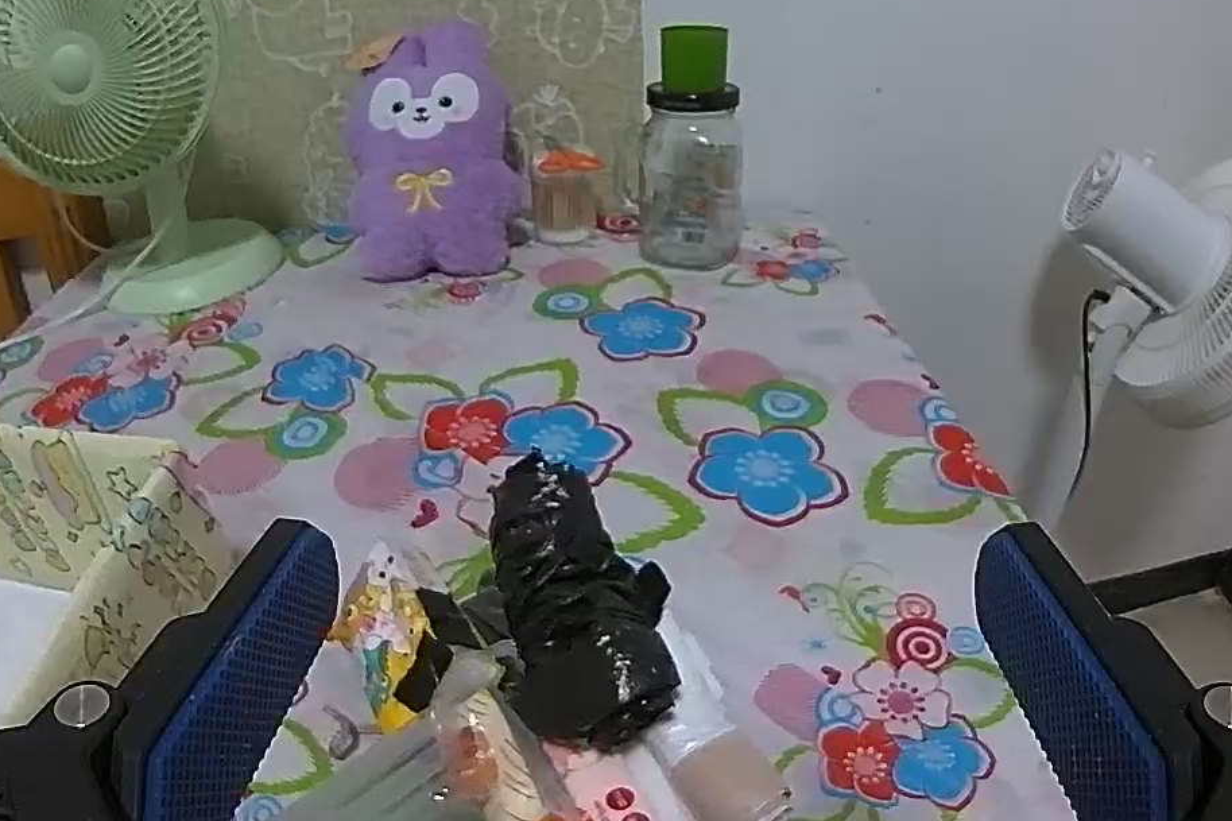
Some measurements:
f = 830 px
A horizontal line sweeps up the photo from the bottom edge. Which of the green fan @ [96, 18] or the black bag roll @ [597, 674] does it touch first? Answer in JSON.
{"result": "the black bag roll"}
Reading the picture like a line of English text, which of the black bag roll @ [597, 674] or the green fan @ [96, 18] would you reach first? Answer in JSON.
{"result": "the green fan"}
In standard image pixel coordinates, would the check x(the green fan @ [96, 18]) > x(the black bag roll @ [597, 674]) pass? Answer in JSON.
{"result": "no"}
With pixel columns counted from the left edge, is the centre column minus the box @ [89, 517]'s column negative or positive? Answer in JSON.
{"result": "positive"}
